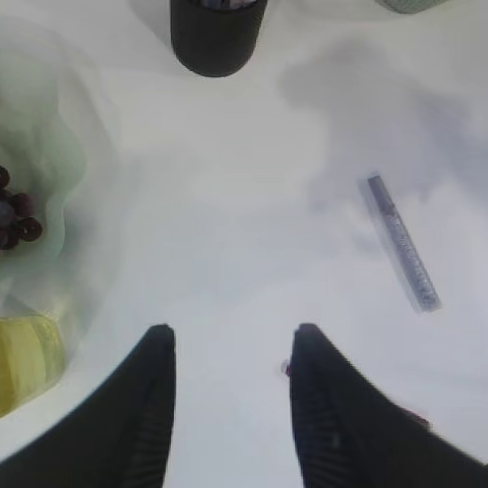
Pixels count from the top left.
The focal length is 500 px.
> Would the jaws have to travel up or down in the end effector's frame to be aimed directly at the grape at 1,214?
down
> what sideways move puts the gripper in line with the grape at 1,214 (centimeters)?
left: 16.1
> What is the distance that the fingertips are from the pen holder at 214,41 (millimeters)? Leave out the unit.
340
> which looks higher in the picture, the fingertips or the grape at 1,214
the grape at 1,214
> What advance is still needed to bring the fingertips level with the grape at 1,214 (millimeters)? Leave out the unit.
233
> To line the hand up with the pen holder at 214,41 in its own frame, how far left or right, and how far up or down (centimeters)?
left: 1.3, up: 6.7
